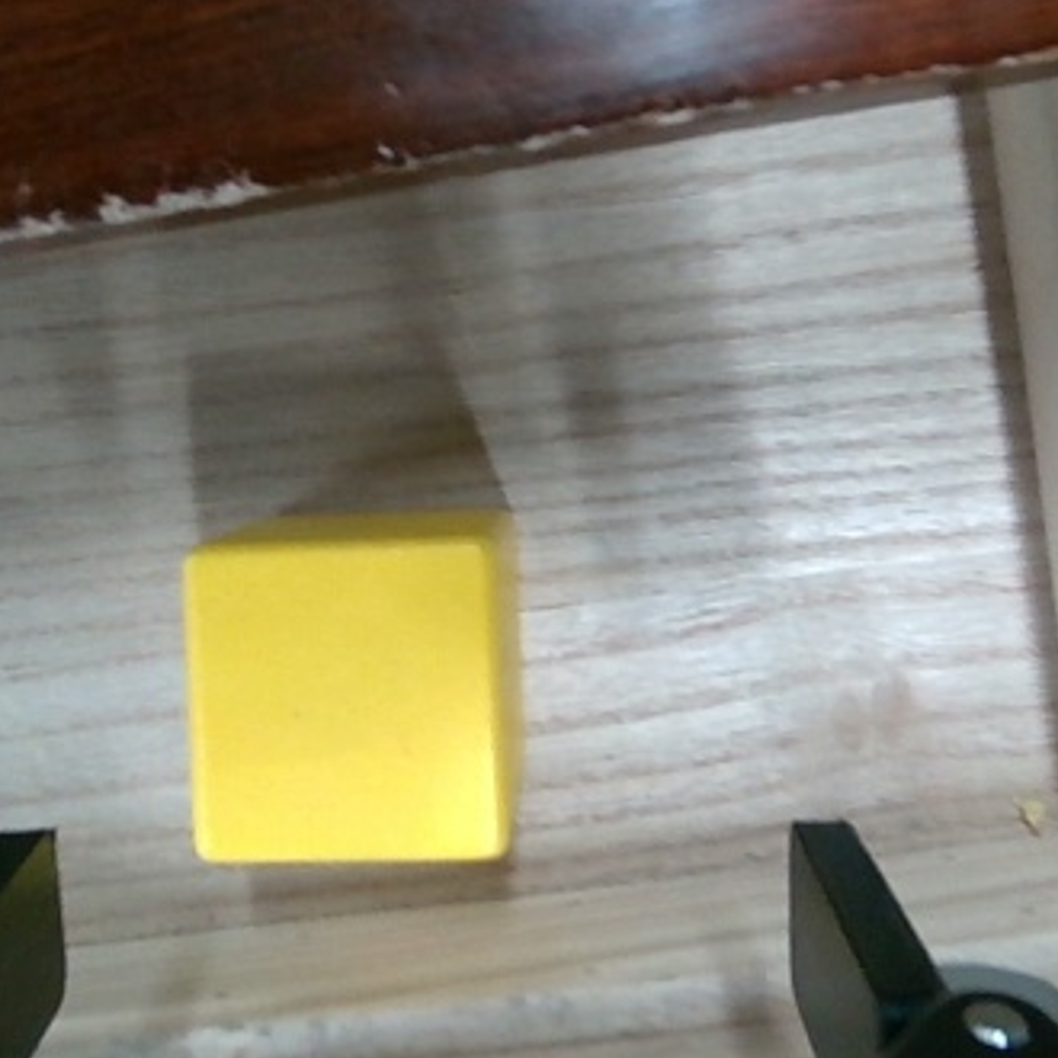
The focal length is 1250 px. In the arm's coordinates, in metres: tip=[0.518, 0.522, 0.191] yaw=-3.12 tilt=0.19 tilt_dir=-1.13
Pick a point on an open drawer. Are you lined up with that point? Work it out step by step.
Open drawer: pixel (825, 424)
Where the gripper would land: (448, 797)
Offset right in the image: about 0.066 m
Offset up in the image: about 0.058 m
Image right, in the arm's axes = (cos(yaw), sin(yaw)) = (cos(-3.12), sin(-3.12)) = (-1.000, -0.022)
Image up, in the arm's axes = (-sin(yaw), cos(yaw)) = (0.022, -1.000)
Move = offset right * image right + offset up * image up = 0.066 * (-1.000, -0.022) + 0.058 * (0.022, -1.000) = (-0.065, -0.059) m
Target = tip + move = (0.518, 0.522) + (-0.065, -0.059) = (0.453, 0.463) m
Distance to move = sqrt((-0.065)^2 + (-0.059)^2) = 0.088 m
Lined up (within 0.02 m)? 0.088 >= 0.02, so no
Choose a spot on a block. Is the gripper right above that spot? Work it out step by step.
Block: pixel (351, 690)
Where the gripper would land: (448, 797)
Offset right in the image: about -0.015 m
Offset up in the image: about 0.015 m
Image right, in the arm's axes = (cos(yaw), sin(yaw)) = (cos(-3.12), sin(-3.12)) = (-1.000, -0.022)
Image up, in the arm's axes = (-sin(yaw), cos(yaw)) = (0.022, -1.000)
Move = offset right * image right + offset up * image up = -0.015 * (-1.000, -0.022) + 0.015 * (0.022, -1.000) = (0.015, -0.015) m
Target = tip + move = (0.518, 0.522) + (0.015, -0.015) = (0.533, 0.507) m
Distance to move = sqrt(0.015^2 + (-0.015)^2) = 0.021 m
Lined up (within 0.02 m)? 0.021 >= 0.02, so no
